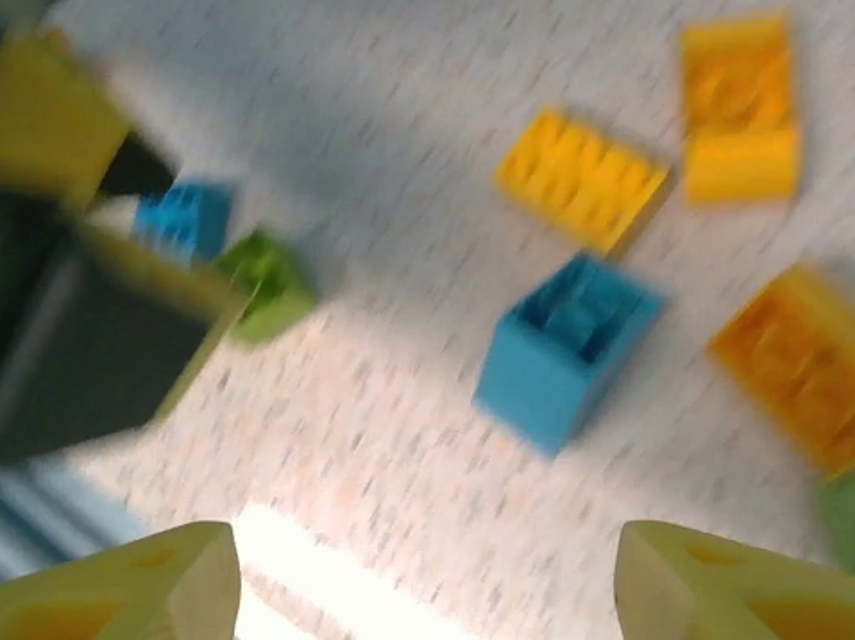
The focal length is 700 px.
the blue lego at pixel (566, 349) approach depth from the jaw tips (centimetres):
10.3
